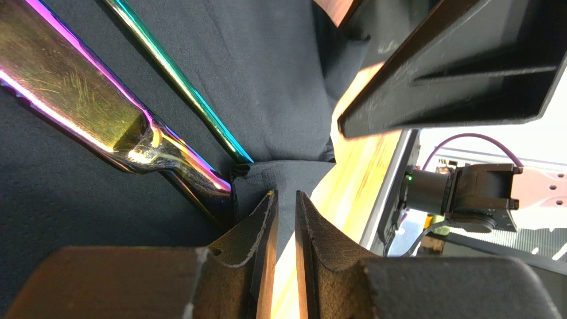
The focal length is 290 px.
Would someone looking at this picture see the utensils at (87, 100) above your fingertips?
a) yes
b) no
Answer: a) yes
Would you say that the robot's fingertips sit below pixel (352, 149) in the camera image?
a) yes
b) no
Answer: a) yes
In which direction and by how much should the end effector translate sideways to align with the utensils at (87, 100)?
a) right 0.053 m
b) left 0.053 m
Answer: b) left 0.053 m
